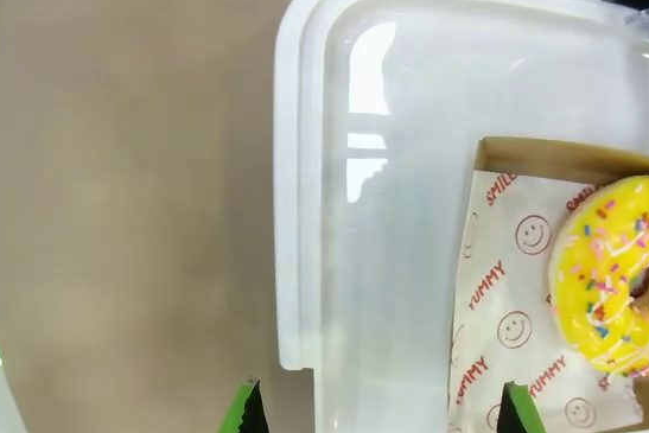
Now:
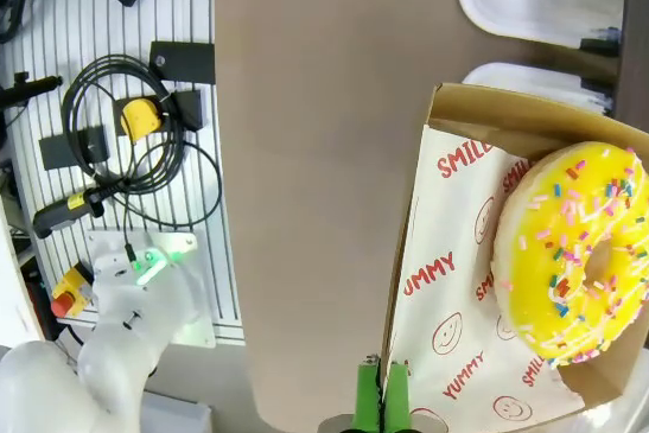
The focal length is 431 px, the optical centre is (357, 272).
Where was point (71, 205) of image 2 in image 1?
out of view
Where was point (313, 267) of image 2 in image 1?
[97, 410]
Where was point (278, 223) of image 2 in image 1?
[36, 332]
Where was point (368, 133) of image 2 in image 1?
[129, 162]
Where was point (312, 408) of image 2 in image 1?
out of view
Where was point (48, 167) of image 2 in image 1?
out of view
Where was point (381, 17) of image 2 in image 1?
out of view
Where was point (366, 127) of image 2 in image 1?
[123, 149]
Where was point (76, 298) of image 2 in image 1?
out of view
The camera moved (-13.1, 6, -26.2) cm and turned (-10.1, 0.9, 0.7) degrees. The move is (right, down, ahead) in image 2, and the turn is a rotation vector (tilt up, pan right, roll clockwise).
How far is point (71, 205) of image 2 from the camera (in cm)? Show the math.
Match in image 1: out of view, so can't triangulate
Depth by eye ~ 61.1 cm
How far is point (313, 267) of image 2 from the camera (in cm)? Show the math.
Match in image 1: (97, 410)
Lens distortion: too large to triangulate
Depth by eye ~ 52.5 cm
